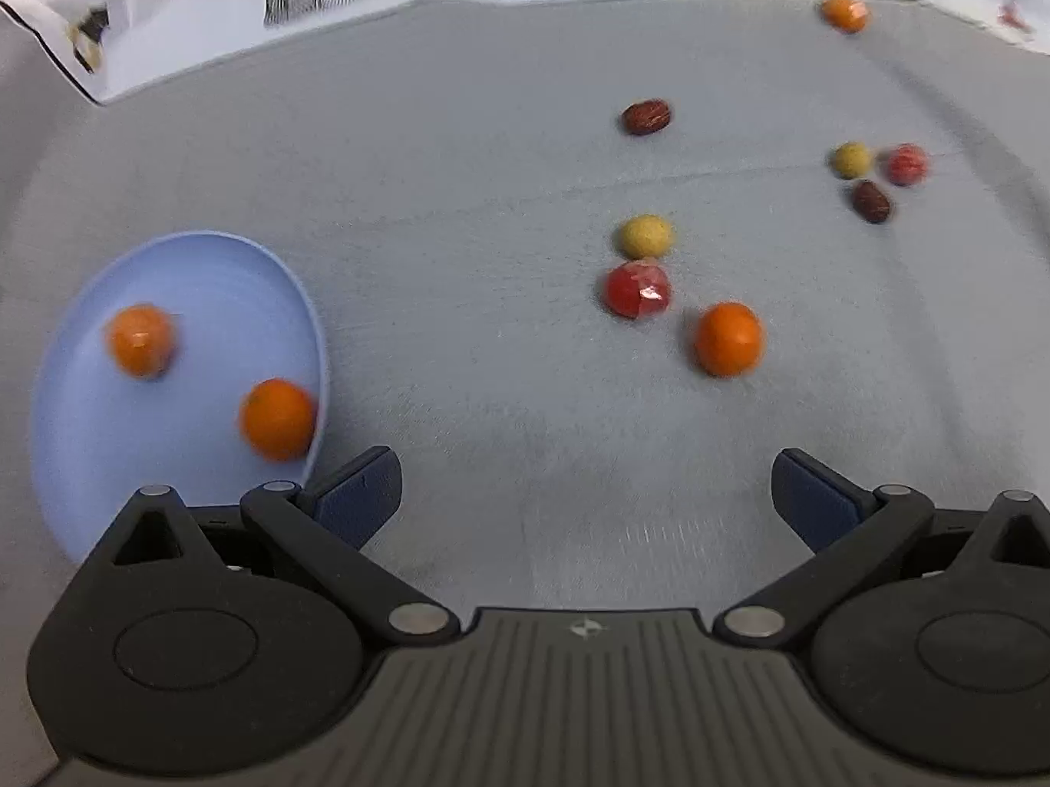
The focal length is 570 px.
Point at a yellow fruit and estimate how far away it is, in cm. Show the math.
Position in the image: (647, 233)
Endpoints: (618, 237), (674, 237)
Size in the image = 674 - 618 = 56 px
True size ≈ 3.0 cm
Distance = focal length · true size / size in the image = 570 · 3.0 / 56 = 30.5 cm
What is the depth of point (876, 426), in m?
0.273
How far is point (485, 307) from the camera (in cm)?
28.8
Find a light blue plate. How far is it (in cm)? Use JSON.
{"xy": [110, 431], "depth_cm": 22.1}
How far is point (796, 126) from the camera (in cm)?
37.3
